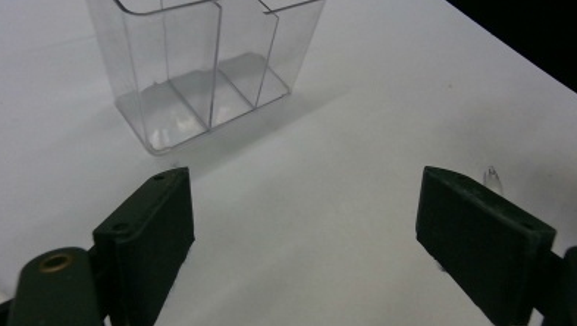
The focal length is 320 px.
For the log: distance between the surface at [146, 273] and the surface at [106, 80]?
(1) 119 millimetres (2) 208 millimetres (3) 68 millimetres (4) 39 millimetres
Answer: (2) 208 millimetres
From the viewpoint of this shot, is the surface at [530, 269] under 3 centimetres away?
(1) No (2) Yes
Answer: (1) No
